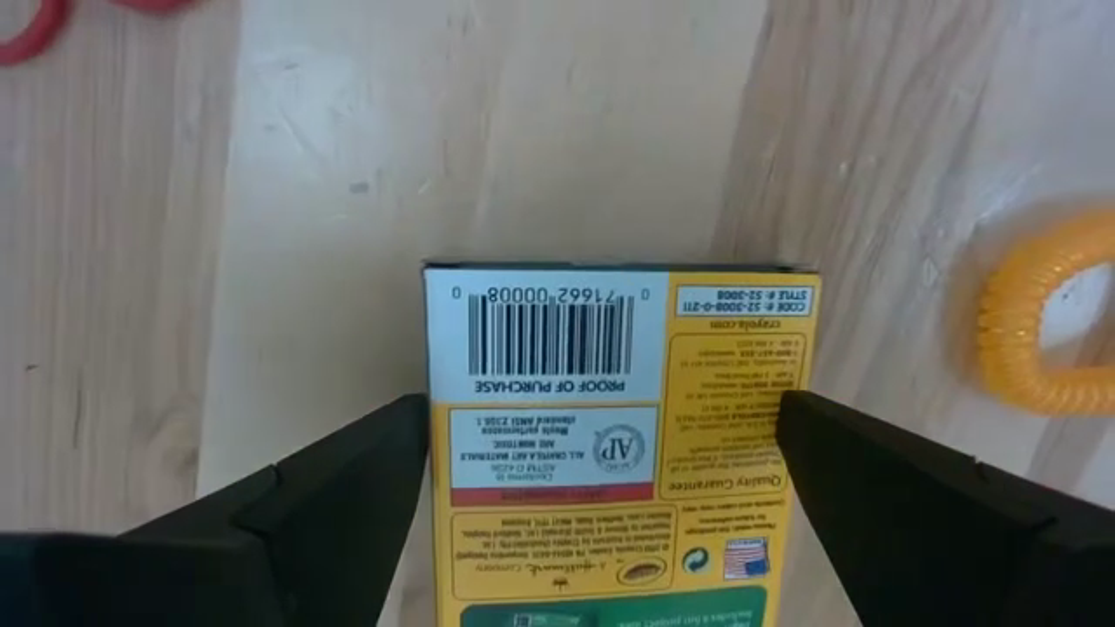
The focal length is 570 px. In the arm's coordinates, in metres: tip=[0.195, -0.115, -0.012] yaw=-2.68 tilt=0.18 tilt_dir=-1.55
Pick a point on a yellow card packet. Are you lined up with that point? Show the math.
Yellow card packet: at (608, 377)
Where the gripper would land: (613, 417)
Offset right in the picture ≈ -0.002 m
Offset up in the picture ≈ 0.011 m
Picture right, in the arm's axes = (cos(yaw), sin(yaw)) = (cos(-2.68), sin(-2.68)) = (-0.895, -0.445)
Picture up, in the arm's axes = (-sin(yaw), cos(yaw)) = (0.445, -0.895)
Move = offset right × picture right + offset up × picture up = -0.002 × (-0.895, -0.445) + 0.011 × (0.445, -0.895) = (0.007, -0.009) m
Target = tip + move = (0.195, -0.115) + (0.007, -0.009) = (0.202, -0.124) m
Distance to move = √(0.007² + (-0.009)²) = 0.011 m
Lined up (within 0.02 m)? 0.011 < 0.02, so yes
